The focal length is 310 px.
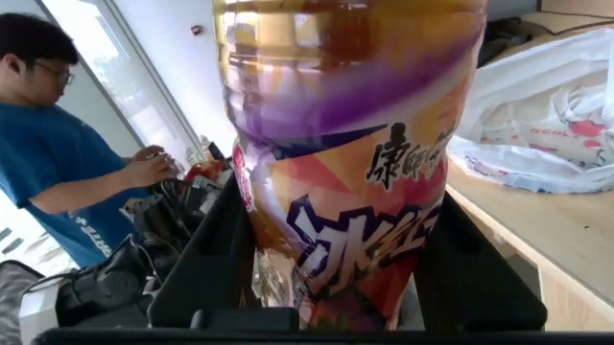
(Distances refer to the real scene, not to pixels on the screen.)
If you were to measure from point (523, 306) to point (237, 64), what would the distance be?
7.8 centimetres

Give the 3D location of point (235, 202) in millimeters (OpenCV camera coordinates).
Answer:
(-22, 10, 95)

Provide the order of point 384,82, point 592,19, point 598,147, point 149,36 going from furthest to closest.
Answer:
point 149,36
point 592,19
point 598,147
point 384,82

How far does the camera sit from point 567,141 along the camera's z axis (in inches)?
16.62

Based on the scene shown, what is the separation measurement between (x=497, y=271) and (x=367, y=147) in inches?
1.77

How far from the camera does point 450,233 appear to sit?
8.7cm

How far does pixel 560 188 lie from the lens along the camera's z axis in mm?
352

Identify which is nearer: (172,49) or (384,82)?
(384,82)

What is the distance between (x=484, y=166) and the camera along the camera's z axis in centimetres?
42.2

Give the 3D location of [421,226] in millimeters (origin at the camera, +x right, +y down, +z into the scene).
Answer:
(30, 15, 82)

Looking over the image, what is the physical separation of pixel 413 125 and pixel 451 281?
3.8 centimetres

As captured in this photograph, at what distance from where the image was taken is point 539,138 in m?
0.449

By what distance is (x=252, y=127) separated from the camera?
0.220ft

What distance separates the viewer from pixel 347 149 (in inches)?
2.48

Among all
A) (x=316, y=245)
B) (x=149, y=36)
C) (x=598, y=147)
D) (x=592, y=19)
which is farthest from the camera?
(x=149, y=36)

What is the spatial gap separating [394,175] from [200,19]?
4028 millimetres

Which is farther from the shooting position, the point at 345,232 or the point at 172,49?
the point at 172,49

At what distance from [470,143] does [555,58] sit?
216 millimetres

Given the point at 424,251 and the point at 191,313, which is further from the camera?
the point at 424,251

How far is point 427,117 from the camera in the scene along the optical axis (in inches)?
2.50

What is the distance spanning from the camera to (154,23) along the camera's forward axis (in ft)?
11.495

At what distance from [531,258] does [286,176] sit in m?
0.355

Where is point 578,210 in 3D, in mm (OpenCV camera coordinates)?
(287, 42, 330)
